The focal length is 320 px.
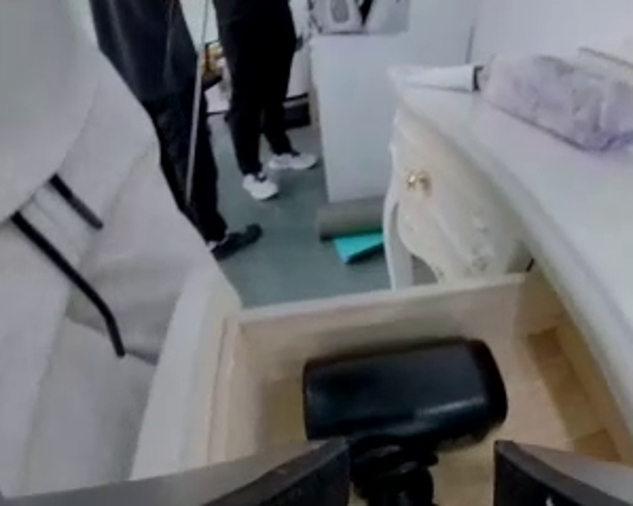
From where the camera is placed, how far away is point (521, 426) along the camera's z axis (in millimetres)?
184

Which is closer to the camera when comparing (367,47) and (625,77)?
(625,77)

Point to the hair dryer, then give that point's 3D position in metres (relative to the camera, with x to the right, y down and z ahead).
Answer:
(407, 386), at (0.049, 0.076, 0.166)

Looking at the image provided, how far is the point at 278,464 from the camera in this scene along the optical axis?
8.5cm

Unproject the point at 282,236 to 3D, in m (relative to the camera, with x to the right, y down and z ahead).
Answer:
(-0.156, -0.078, 1.516)

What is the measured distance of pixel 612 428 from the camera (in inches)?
5.68

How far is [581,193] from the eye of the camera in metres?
0.163

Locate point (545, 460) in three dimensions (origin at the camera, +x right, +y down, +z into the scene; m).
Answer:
(0.063, 0.060, 0.064)

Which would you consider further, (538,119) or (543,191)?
(538,119)

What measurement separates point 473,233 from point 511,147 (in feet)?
0.308

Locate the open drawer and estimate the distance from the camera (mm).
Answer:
(557, 386), 197 mm

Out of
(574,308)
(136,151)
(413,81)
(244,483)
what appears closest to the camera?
(244,483)

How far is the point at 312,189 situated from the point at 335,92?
22.44 inches

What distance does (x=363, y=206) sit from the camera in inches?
53.84

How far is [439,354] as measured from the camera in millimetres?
177

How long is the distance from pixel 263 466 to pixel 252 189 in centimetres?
178.1

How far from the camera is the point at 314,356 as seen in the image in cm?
22.2

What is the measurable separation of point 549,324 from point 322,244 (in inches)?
47.19

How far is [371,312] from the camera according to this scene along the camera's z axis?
206mm
